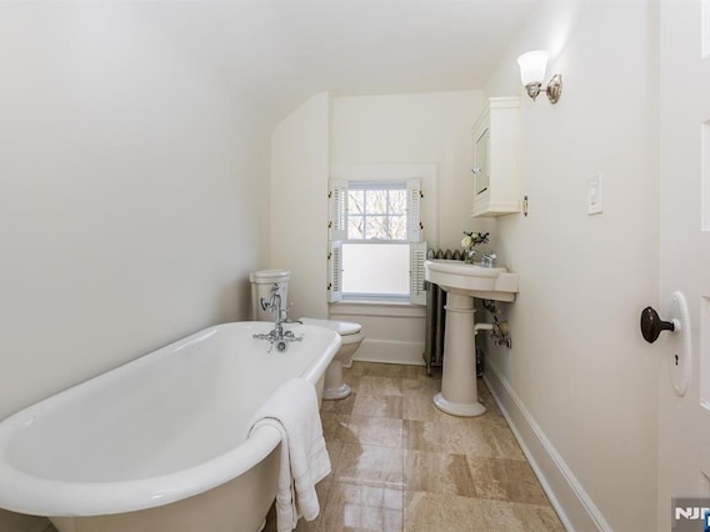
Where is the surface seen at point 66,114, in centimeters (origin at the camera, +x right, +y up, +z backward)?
(-107, 57, -120)

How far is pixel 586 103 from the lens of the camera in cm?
129

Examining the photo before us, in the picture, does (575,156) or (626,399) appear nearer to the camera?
(626,399)

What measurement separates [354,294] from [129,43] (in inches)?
98.8

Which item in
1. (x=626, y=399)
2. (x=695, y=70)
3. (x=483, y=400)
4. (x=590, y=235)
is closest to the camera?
(x=695, y=70)

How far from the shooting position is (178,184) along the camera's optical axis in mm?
1826

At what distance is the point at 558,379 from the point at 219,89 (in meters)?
2.62

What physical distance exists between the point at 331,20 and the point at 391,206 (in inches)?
62.2

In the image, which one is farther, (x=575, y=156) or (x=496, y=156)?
(x=496, y=156)

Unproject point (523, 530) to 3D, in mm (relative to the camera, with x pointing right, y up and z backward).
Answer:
(675, -1062, -1324)

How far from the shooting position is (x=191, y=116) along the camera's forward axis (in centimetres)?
193

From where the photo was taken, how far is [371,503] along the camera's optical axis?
1.45 meters

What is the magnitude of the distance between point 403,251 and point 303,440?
245cm

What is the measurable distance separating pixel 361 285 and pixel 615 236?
7.89ft

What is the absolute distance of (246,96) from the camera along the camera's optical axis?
2.54m

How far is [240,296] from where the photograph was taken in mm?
2560

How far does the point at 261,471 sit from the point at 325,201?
96.2 inches

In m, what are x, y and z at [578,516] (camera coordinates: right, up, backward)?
(0.86, -0.97, -1.28)

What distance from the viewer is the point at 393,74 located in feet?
9.05

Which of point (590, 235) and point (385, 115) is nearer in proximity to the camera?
point (590, 235)

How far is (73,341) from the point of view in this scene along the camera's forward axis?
124cm

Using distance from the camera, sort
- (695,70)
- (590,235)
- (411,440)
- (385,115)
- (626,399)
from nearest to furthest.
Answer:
(695,70) → (626,399) → (590,235) → (411,440) → (385,115)

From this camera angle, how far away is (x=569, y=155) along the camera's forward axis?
1418mm
